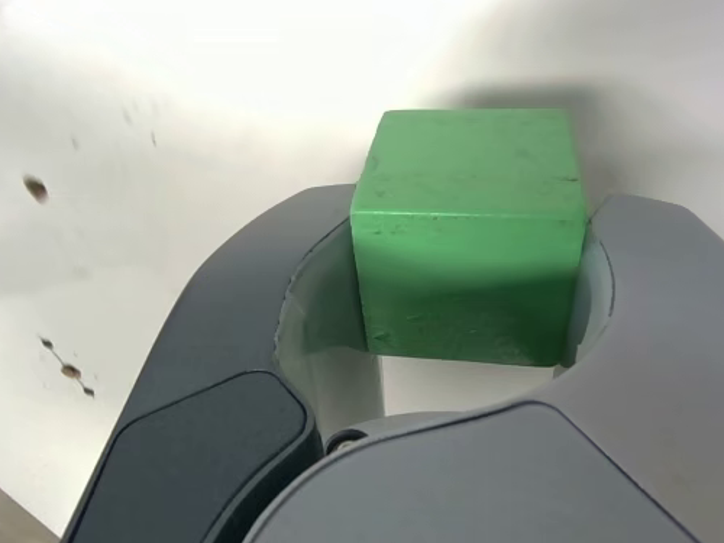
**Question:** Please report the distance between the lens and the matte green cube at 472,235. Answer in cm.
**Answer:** About 9.5 cm.

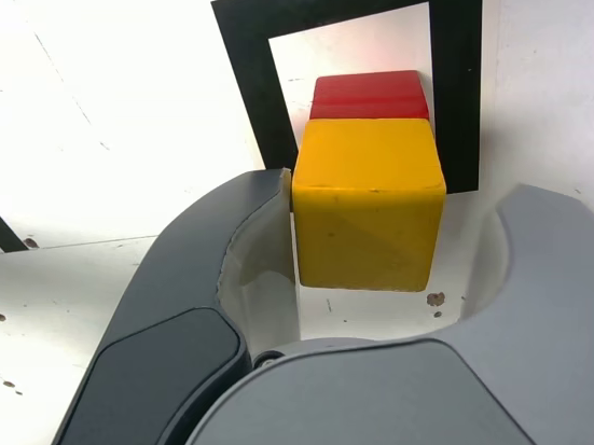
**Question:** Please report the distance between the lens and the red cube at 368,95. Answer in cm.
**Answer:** About 15.3 cm.

